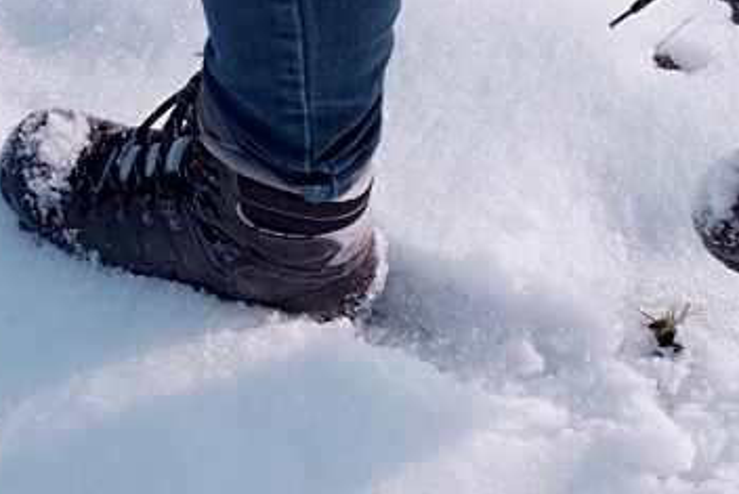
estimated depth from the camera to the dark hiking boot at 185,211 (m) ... 1.265
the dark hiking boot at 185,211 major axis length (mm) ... 280
